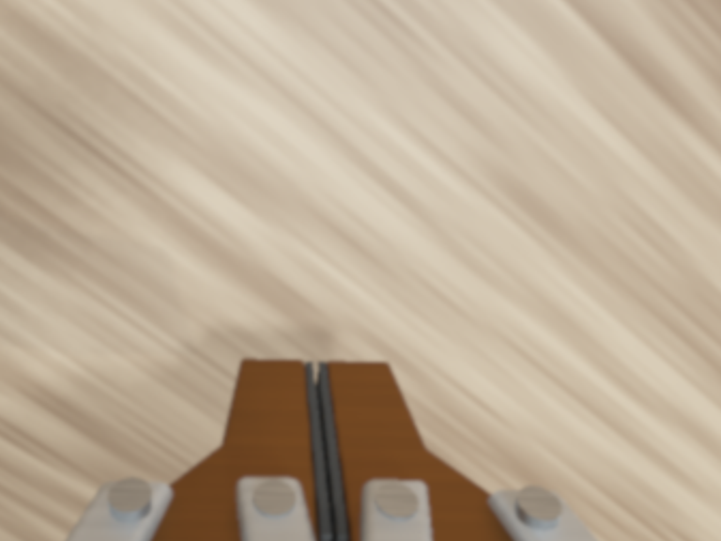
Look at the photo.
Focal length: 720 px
point (247, 137) depth (from camera): 10.8 cm
point (16, 159) depth (from camera): 10.3 cm
point (13, 264) depth (from camera): 11.0 cm
